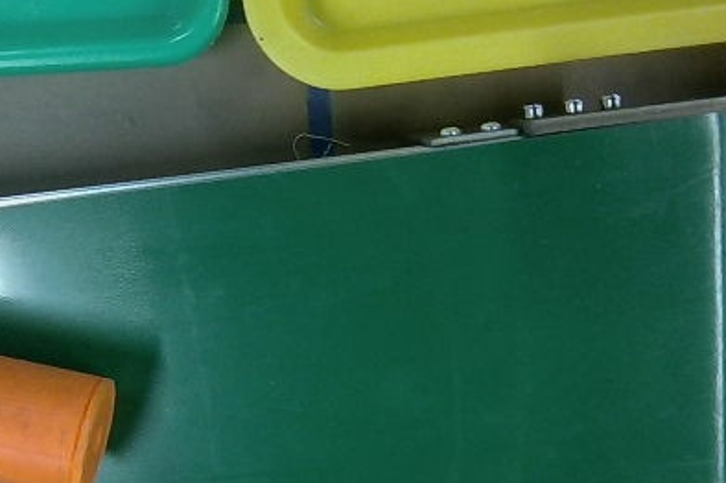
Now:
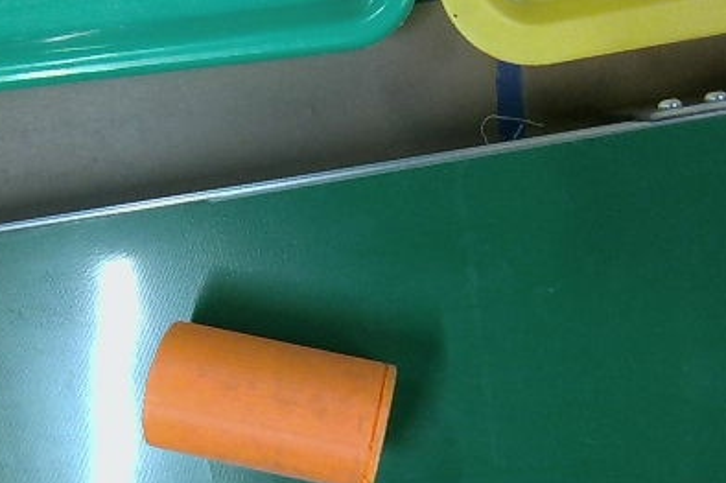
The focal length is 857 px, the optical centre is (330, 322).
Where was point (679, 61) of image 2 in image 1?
[471, 91]
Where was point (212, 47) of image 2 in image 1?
[26, 55]
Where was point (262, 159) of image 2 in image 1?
[81, 166]
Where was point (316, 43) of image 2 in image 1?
[129, 57]
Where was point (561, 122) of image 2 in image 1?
[366, 143]
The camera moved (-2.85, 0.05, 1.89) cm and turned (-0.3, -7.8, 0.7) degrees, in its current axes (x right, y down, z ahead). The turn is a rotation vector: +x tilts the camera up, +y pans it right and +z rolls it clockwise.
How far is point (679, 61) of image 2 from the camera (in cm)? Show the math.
Same point in image 1: (471, 91)
Lens distortion: small
Without the rotation = (471, 91) rotated by (0.3, 7.8, -0.7) degrees = (592, 76)
Parallax in x = 592 - 679 = -87 px
Pixels from centre = 592 - 330 = 262 px
Depth = (focal length × move right - pixels from centre × move ahead) / parallax = (857 × (-2.85) - 262 × 1.89) / (-87) = (-2442.45 - 495.18) / (-87) = -2937.63 / (-87) = 33.8 cm
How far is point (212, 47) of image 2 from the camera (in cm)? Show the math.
Same point in image 1: (26, 55)
Lens distortion: small
Without the rotation = (26, 55) rotated by (0.3, 7.8, -0.7) degrees = (149, 63)
Parallax in x = 149 - 212 = -63 px
Pixels from centre = 149 - 330 = -181 px
Depth = (focal length × move right - pixels from centre × move ahead) / parallax = (857 × (-2.85) - (-181) × 1.89) / (-63) = (-2442.45 - (-342.09)) / (-63) = -2100.36 / (-63) = 33.3 cm
